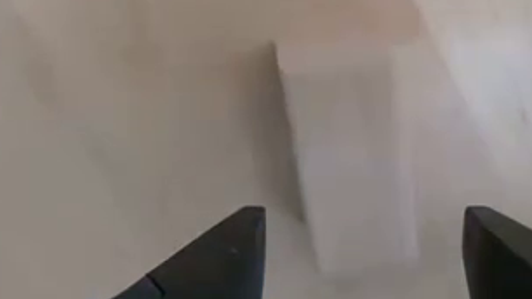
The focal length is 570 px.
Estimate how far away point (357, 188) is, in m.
0.180
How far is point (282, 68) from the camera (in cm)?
16.2
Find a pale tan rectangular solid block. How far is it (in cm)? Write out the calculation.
Position in the image: (339, 73)
Edges: (298, 161), (407, 151)
Apparent size = √((407 - 298)² + (161 - 151)²) = 109 px
Physical size ≈ 3.4 cm
Distance = focal length × physical size / apparent size = 570 × 3.4 / 109 = 17.8 cm
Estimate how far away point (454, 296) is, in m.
0.200
